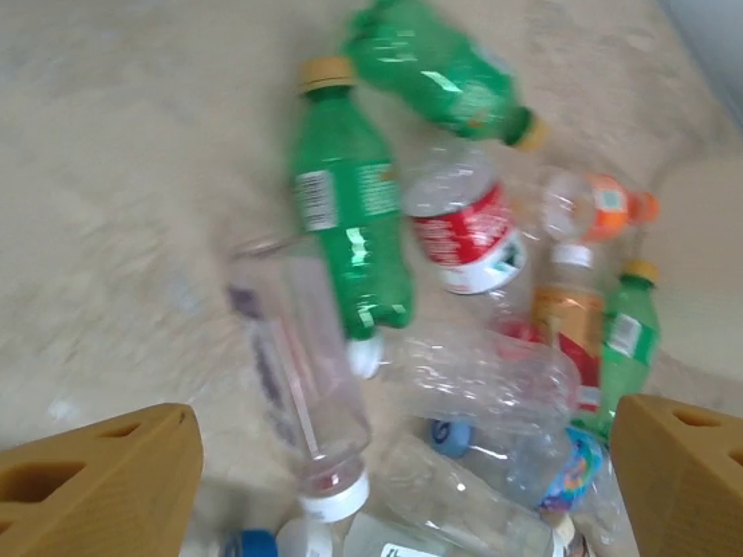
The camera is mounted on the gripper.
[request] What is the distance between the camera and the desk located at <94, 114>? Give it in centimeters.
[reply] Looks like 26.5 centimeters.
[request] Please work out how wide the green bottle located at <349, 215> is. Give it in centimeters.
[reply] It measures about 5.7 centimeters.
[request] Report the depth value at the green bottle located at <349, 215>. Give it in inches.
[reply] Around 11.1 inches.
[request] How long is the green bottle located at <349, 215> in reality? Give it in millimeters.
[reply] It's 157 millimeters long.
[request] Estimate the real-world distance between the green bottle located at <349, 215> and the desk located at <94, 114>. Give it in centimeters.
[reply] That's roughly 14.0 centimeters.
